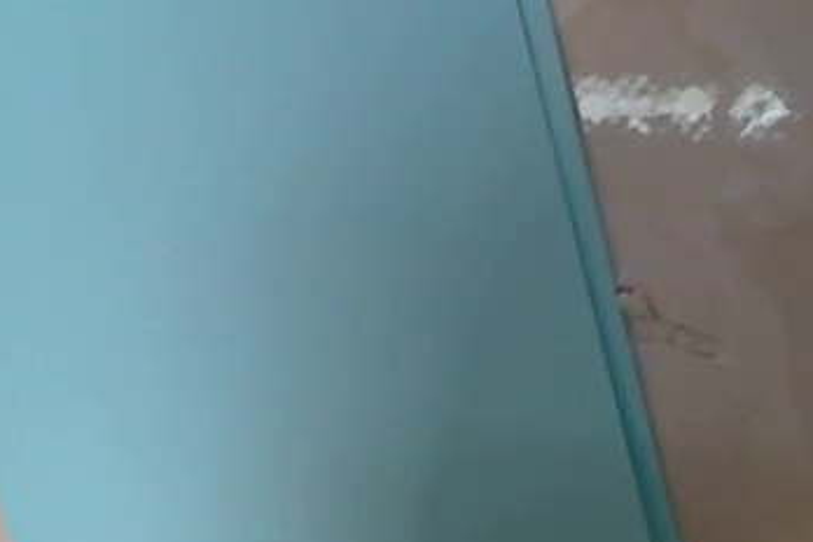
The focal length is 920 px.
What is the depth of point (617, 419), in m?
0.09
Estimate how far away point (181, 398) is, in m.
0.11
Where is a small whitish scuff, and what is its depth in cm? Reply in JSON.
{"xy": [638, 103], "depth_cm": 8.4}
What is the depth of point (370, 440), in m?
0.10
